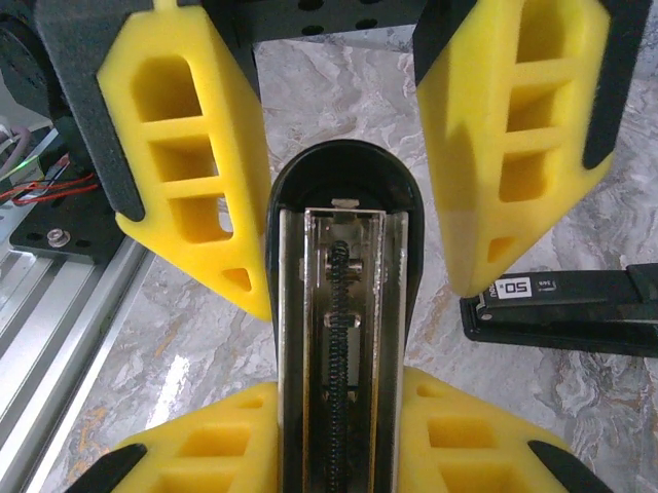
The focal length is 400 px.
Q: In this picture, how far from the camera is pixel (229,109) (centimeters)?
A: Close to 7.2 cm.
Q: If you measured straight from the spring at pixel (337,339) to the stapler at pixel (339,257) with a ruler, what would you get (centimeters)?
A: Just about 1.4 cm.
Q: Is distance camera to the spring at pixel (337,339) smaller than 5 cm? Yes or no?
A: No.
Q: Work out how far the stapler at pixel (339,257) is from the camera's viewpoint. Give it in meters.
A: Around 0.067 m.
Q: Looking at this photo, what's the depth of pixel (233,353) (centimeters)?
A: Close to 24.0 cm.
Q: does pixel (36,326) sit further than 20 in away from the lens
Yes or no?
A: No.
